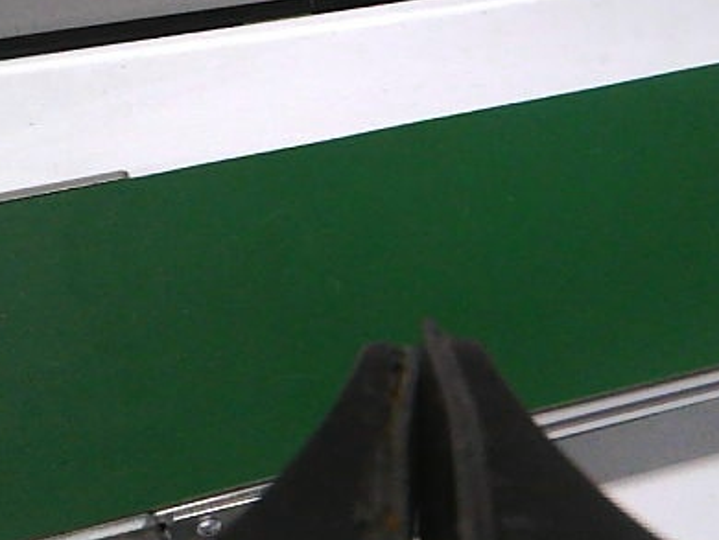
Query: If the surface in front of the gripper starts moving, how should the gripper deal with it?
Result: Stay clear and avoid pressing down.
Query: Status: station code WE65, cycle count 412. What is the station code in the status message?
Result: WE65
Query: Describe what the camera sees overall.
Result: A wide, flat green strip that looks like a conveyor belt runs at a slant across the view, with pale and metallic edging along its sides. The dark, blurry fingers of a gripper reach up from the bottom. Nothing appears to be resting on the green surface.
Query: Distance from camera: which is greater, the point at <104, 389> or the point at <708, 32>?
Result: point at <708, 32>
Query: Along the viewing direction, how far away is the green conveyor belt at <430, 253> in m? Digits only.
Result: 0.351
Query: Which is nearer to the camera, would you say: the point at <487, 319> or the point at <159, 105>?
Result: point at <487, 319>
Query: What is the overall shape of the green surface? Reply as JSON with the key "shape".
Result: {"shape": "long flat strip"}
